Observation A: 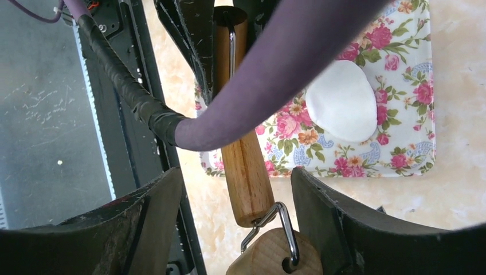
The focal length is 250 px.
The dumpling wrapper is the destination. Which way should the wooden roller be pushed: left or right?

right

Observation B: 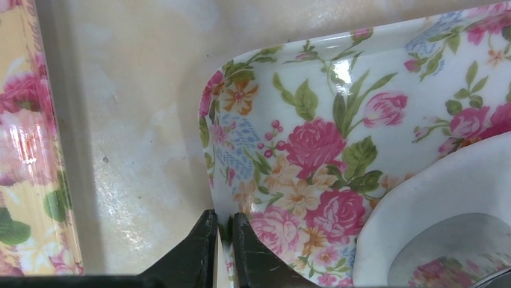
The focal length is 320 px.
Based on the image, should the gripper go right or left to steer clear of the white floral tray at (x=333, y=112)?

left

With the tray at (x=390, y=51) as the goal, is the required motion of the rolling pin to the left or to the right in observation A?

right

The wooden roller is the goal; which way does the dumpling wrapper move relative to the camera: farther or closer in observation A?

closer

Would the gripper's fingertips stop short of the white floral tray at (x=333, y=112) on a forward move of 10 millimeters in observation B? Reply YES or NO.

YES

